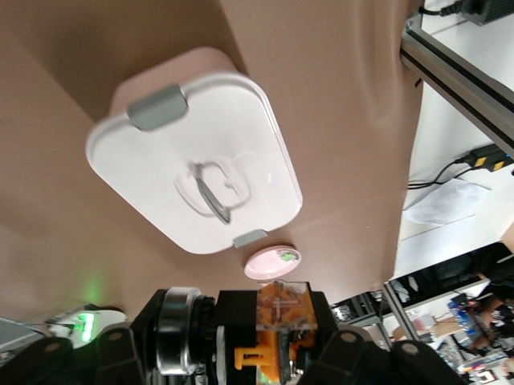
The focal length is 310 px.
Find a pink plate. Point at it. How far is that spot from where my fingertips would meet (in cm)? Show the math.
Where the fingertips would meet: pixel (239, 313), depth ≈ 16.4 cm
Pink plate: pixel (271, 262), depth ≈ 99.6 cm
Forward = object depth - fingertip depth = 99.6 - 16.4 = 83.2 cm
Right of the fingertips ≈ 5.0 cm
Down from the fingertips ≈ 15.1 cm
Straight-line distance = sqrt(forward^2 + right^2 + down^2) = sqrt(83.2^2 + 5.0^2 + 15.1^2) = 84.7 cm
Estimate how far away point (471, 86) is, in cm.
40.9
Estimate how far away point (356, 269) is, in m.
1.251
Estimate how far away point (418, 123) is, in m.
0.702
